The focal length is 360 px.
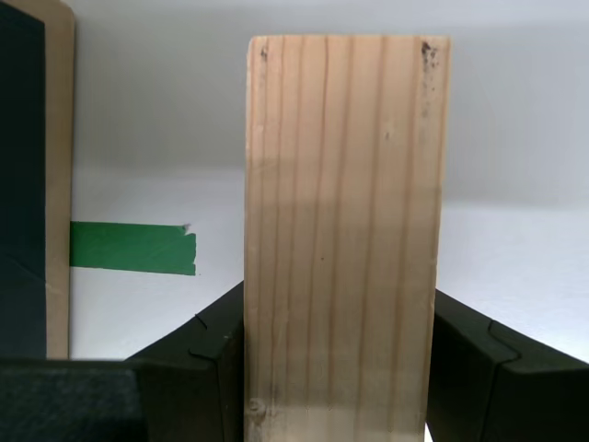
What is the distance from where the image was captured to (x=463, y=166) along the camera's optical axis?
0.533 ft

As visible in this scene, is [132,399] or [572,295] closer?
[132,399]

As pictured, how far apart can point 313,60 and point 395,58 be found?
0.050ft

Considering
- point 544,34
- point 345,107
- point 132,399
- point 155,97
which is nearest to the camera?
point 132,399

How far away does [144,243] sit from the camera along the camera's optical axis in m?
0.196

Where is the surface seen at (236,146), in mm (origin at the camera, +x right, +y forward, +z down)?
(-32, 181, -38)

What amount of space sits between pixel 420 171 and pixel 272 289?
0.121ft

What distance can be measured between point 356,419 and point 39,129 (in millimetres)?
194

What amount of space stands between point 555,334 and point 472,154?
3.52 inches

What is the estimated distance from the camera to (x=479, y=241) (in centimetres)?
16.4

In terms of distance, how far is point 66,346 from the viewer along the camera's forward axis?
0.679ft

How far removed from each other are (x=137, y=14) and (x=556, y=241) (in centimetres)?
23.2

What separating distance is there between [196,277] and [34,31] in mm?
141

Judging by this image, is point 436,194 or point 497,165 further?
point 497,165

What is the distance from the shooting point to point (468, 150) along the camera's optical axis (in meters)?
0.161

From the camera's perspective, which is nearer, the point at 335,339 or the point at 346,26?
the point at 335,339

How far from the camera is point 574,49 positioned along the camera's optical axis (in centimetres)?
15.0

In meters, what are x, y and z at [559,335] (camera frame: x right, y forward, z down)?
(0.116, 0.159, 0.051)

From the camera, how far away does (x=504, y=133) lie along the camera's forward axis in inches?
6.23

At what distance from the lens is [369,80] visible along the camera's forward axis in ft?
0.218

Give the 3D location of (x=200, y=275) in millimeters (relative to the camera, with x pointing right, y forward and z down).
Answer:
(-54, 192, 28)

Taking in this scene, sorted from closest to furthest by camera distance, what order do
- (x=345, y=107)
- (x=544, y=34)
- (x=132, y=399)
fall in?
(x=132, y=399), (x=345, y=107), (x=544, y=34)

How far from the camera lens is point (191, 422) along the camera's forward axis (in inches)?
1.99
